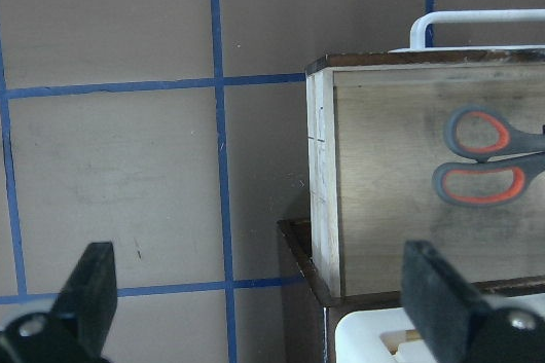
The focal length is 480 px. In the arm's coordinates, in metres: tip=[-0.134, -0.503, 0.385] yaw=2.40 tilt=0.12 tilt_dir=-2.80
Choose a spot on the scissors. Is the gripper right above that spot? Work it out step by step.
Scissors: at (511, 141)
Spot straight below the gripper: (222, 130)
Error right in the picture ≈ 0.255 m
Error up in the picture ≈ -0.002 m
Picture right, in the arm's axes = (cos(yaw), sin(yaw)) = (cos(2.40), sin(2.40)) = (-0.737, 0.675)
Picture up, in the arm's axes = (-sin(yaw), cos(yaw)) = (-0.675, -0.737)
Move = error right × picture right + error up × picture up = 0.255 × (-0.737, 0.675) + (-0.002) × (-0.675, -0.737) = (-0.187, 0.174) m
New position = tip + move = (-0.134, -0.503) + (-0.187, 0.174) = (-0.321, -0.329) m
Distance to move = √((-0.187)² + 0.174²) = 0.255 m
Lined up (within 0.02 m)? 0.255 ≥ 0.02, so no
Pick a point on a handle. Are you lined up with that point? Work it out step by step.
Handle: at (525, 167)
Spot straight below the gripper: (222, 130)
Error right in the picture ≈ 0.269 m
Error up in the picture ≈ -0.026 m
Picture right, in the arm's axes = (cos(yaw), sin(yaw)) = (cos(2.40), sin(2.40)) = (-0.737, 0.675)
Picture up, in the arm's axes = (-sin(yaw), cos(yaw)) = (-0.675, -0.737)
Move = error right × picture right + error up × picture up = 0.269 × (-0.737, 0.675) + (-0.026) × (-0.675, -0.737) = (-0.181, 0.201) m
New position = tip + move = (-0.134, -0.503) + (-0.181, 0.201) = (-0.315, -0.302) m
Distance to move = √((-0.181)² + 0.201²) = 0.270 m
Lined up (within 0.02 m)? 0.270 ≥ 0.02, so no
